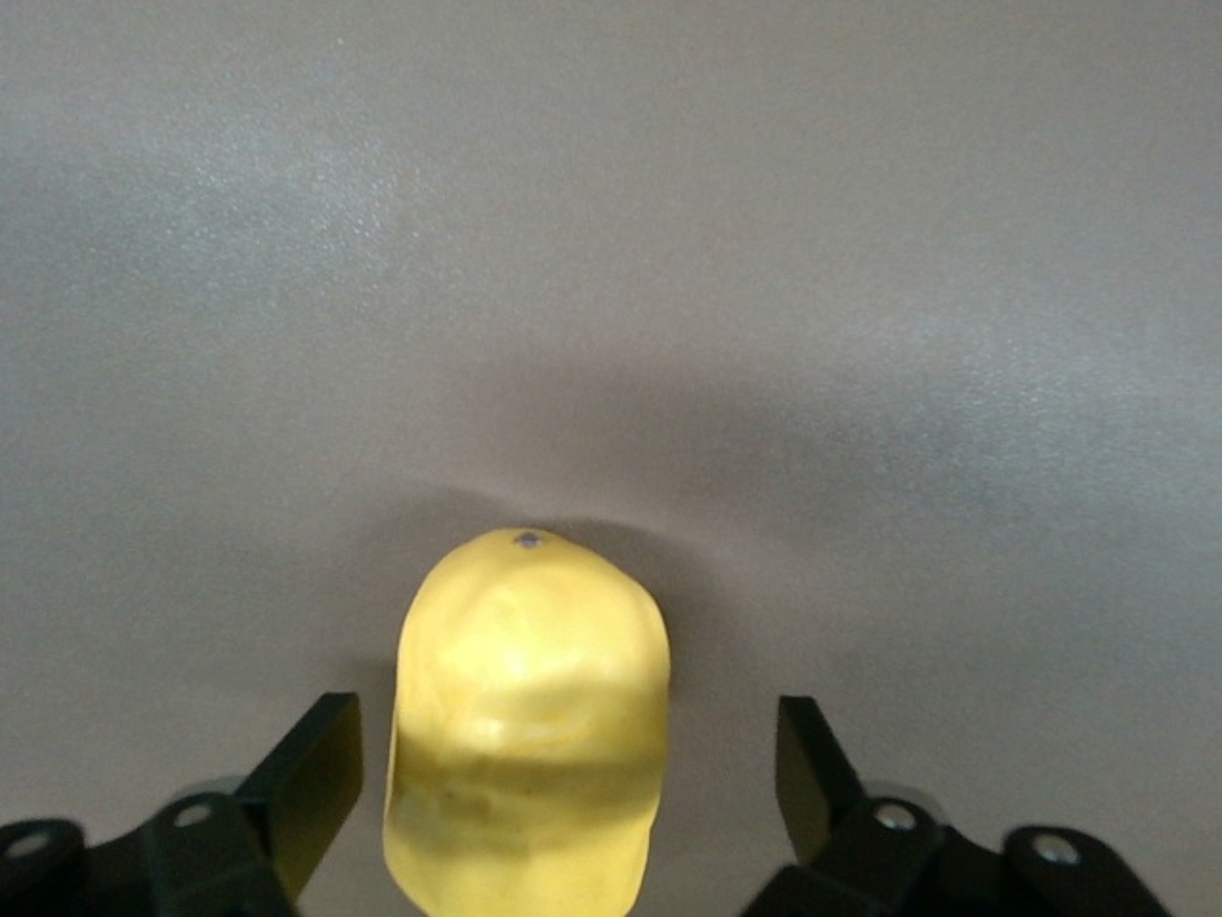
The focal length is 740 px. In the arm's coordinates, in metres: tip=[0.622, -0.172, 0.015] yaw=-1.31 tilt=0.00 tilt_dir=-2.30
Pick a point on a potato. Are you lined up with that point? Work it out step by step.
Potato: pixel (529, 726)
Where the gripper would land: (570, 746)
Gap right in the image ≈ -0.005 m
Gap up in the image ≈ 0.021 m
Image right, in the arm's axes = (cos(yaw), sin(yaw)) = (cos(-1.31), sin(-1.31)) = (0.258, -0.966)
Image up, in the arm's axes = (-sin(yaw), cos(yaw)) = (0.966, 0.258)
Move = gap right · image right + gap up · image up = -0.005 · (0.258, -0.966) + 0.021 · (0.966, 0.258) = (0.019, 0.010) m
New position = tip + move = (0.622, -0.172) + (0.019, 0.010) = (0.641, -0.162) m
Distance to move = √(0.019² + 0.010²) = 0.021 m
Lined up (within 0.02 m)? 0.021 ≥ 0.02, so no
